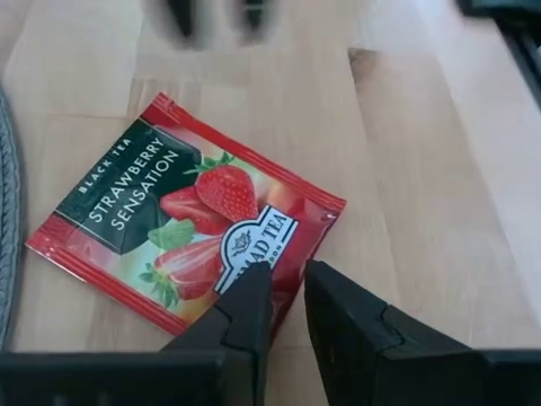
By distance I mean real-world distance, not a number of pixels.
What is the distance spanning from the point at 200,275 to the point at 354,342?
2.02 inches

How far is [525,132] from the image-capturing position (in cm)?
16.3

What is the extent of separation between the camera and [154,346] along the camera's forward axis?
0.102 m

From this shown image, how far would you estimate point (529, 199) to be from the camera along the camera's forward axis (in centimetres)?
15.0

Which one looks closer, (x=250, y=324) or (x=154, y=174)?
(x=250, y=324)

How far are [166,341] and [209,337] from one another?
0.160 feet

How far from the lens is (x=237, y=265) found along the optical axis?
0.354 feet

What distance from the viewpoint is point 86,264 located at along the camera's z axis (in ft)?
0.334

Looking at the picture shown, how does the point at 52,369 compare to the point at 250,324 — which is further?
the point at 250,324

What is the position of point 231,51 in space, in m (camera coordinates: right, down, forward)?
(-0.016, -0.063, 0.152)

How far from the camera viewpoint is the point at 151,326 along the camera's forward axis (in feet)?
0.340

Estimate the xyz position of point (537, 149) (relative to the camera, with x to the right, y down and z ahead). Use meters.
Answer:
(0.113, -0.023, 0.161)

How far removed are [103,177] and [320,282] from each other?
0.075m

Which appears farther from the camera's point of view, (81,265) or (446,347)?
(81,265)

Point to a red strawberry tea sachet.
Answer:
(184, 214)

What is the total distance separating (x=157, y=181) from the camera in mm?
115

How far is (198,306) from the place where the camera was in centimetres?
10.2

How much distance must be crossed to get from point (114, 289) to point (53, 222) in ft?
0.092
